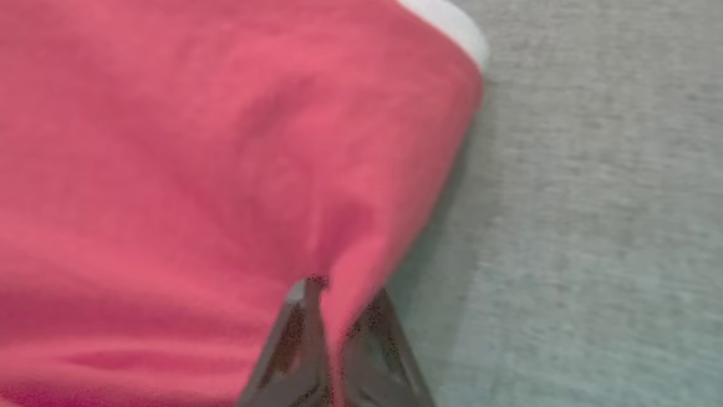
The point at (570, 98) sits 5.0 in from the camera.
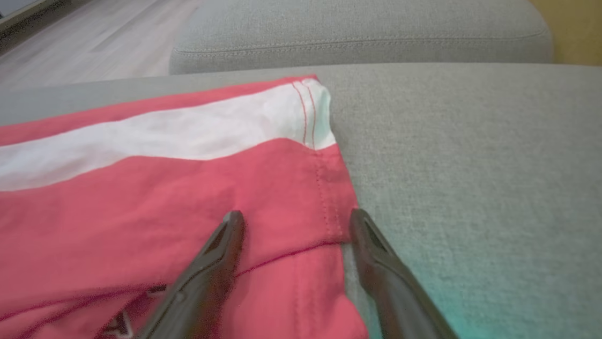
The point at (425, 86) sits 7.2 in from the camera.
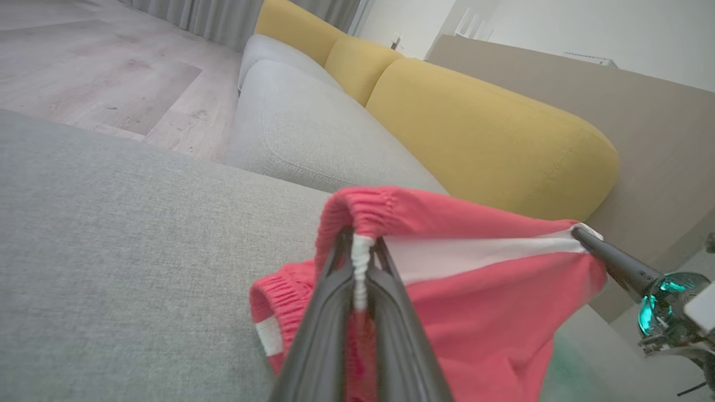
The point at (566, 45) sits 48.9 in from the camera.
